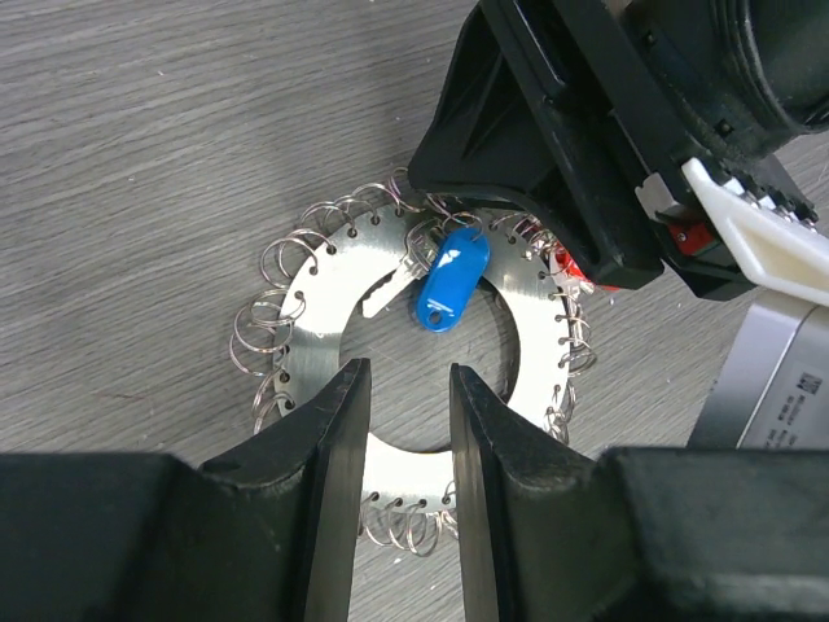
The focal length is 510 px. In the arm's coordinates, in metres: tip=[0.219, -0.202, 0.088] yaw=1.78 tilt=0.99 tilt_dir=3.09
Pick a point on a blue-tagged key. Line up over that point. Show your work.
Blue-tagged key: at (459, 266)
Spot straight below the gripper: (345, 362)
Offset right in the image ≈ 0.046 m
Offset up in the image ≈ 0.042 m
Image right, in the arm's axes = (cos(yaw), sin(yaw)) = (cos(1.78), sin(1.78)) = (-0.208, 0.978)
Image up, in the arm's axes = (-sin(yaw), cos(yaw)) = (-0.978, -0.208)
Move = offset right × image right + offset up × image up = 0.046 × (-0.208, 0.978) + 0.042 × (-0.978, -0.208) = (-0.051, 0.036) m
Target = tip + move = (0.219, -0.202) + (-0.051, 0.036) = (0.168, -0.166) m
Length of the move = √((-0.051)² + 0.036²) = 0.062 m
Lined up to begin with (within 0.02 m)? 0.062 ≥ 0.02, so no
